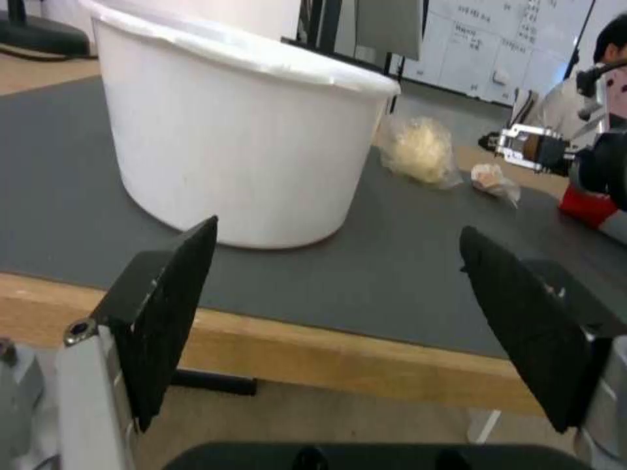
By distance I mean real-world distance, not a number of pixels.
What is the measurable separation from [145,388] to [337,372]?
0.11m

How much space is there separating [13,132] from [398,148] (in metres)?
0.40

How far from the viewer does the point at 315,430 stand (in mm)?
1045

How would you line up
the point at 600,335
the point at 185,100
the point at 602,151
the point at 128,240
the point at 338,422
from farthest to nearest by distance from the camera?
the point at 338,422 → the point at 602,151 → the point at 128,240 → the point at 185,100 → the point at 600,335

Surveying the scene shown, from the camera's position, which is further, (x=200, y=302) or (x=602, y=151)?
(x=602, y=151)

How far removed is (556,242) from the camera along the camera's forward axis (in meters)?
0.37

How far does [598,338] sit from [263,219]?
0.522 ft

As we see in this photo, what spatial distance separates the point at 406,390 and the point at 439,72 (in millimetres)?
3110

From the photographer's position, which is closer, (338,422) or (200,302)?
(200,302)

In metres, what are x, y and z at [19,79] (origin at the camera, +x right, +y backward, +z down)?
(-0.343, -0.365, -0.137)

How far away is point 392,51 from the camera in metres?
1.83

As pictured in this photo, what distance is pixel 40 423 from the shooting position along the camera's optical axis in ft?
0.23

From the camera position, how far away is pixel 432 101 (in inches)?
121.59

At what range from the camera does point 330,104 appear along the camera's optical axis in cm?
17.2

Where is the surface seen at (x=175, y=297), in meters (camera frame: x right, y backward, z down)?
(-0.042, -0.095, 0.014)

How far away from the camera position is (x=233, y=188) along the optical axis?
7.18 inches

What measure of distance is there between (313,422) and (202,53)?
106.2 centimetres

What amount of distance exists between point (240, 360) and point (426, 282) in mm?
142

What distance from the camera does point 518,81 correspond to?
2.95 metres

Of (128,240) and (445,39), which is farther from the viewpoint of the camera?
(445,39)

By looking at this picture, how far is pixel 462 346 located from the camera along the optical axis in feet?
0.62

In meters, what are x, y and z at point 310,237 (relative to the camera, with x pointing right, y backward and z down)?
(-0.002, -0.223, 0.001)

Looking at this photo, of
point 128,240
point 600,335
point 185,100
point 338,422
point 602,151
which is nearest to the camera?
point 600,335
